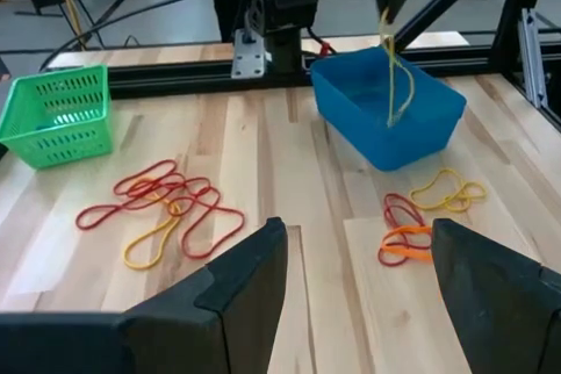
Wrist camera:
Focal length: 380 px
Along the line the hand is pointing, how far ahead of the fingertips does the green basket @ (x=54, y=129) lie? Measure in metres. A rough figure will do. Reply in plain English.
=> In the pointing direction, the distance still to close between the jaws and the green basket @ (x=54, y=129) is 0.30 metres.
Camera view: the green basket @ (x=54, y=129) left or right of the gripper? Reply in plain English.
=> Horizontally, the green basket @ (x=54, y=129) is offset from the gripper to the left.
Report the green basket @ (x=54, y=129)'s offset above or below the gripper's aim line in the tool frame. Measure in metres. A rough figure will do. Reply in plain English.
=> In the end effector's frame, the vertical correction needed to align with the green basket @ (x=54, y=129) is 0.04 metres down.
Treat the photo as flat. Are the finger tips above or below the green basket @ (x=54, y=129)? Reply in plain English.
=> The finger tips appear below the green basket @ (x=54, y=129) in the photo.
